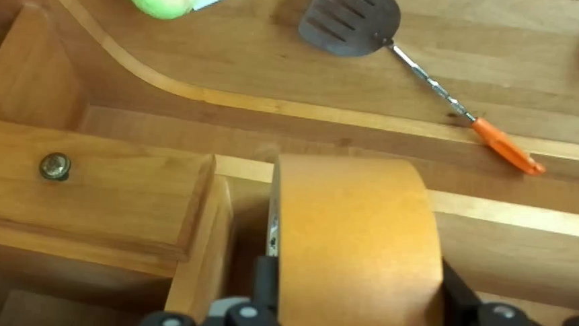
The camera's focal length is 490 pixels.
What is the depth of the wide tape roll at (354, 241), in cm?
14.4
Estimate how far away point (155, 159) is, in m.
0.36
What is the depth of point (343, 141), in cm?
54.3
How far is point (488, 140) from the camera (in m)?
0.48
